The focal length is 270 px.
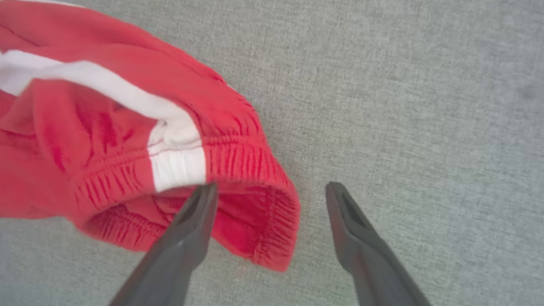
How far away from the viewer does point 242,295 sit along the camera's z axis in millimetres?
143

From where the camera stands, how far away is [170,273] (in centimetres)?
6.7

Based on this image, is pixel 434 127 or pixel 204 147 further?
pixel 434 127

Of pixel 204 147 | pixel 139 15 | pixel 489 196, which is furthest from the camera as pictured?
pixel 139 15

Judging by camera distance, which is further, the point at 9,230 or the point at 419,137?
the point at 9,230

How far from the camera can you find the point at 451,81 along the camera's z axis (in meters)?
0.14

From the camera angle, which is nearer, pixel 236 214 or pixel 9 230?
pixel 236 214

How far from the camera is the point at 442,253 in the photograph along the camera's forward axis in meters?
0.13

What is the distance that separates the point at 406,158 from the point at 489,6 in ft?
0.28

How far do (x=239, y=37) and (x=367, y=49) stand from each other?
6.7 centimetres

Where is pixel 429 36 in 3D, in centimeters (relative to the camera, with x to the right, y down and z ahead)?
(7.8, -5.8, 13.9)

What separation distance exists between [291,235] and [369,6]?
0.399 ft

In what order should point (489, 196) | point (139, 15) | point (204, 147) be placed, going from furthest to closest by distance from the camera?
point (139, 15), point (489, 196), point (204, 147)

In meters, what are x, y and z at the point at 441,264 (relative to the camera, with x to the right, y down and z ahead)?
(0.081, 0.053, 0.130)

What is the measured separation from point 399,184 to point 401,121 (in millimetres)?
31

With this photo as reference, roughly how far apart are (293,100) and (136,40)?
0.09m

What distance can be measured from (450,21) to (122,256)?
0.21 meters

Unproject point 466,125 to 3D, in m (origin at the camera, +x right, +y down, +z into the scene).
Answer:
(0.092, -0.013, 0.133)

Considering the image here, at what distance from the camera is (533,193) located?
128 mm

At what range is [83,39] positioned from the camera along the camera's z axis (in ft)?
0.47

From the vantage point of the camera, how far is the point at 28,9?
14.7 cm

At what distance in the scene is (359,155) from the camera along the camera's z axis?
137mm

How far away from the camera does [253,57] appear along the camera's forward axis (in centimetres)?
14.7
